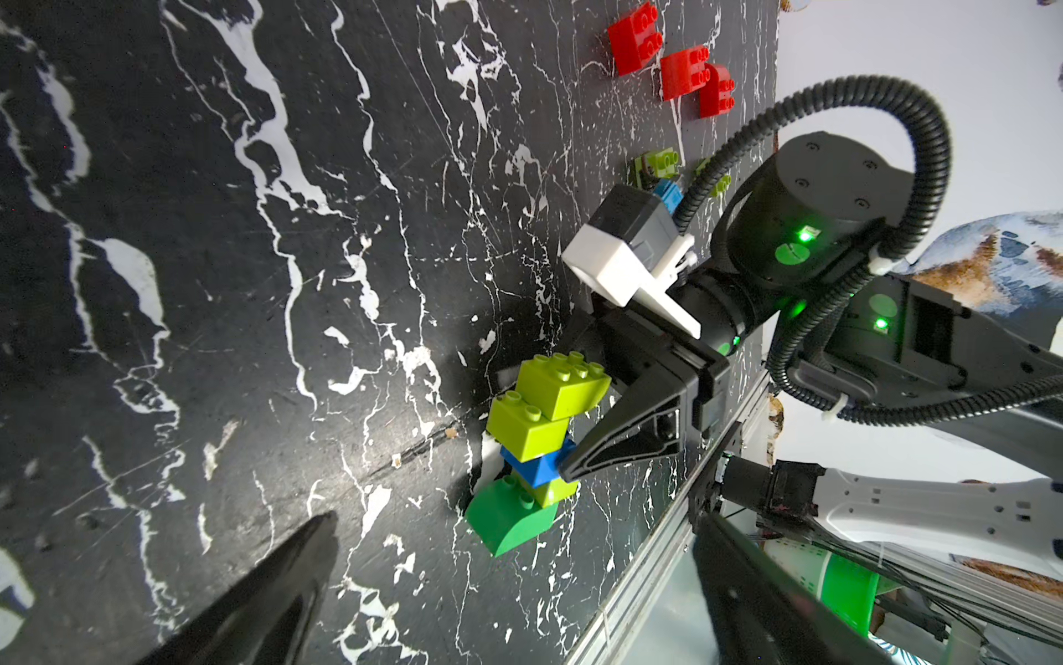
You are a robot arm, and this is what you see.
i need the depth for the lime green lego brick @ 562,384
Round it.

19 centimeters or so.

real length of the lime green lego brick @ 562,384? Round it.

Maybe 5 centimeters.

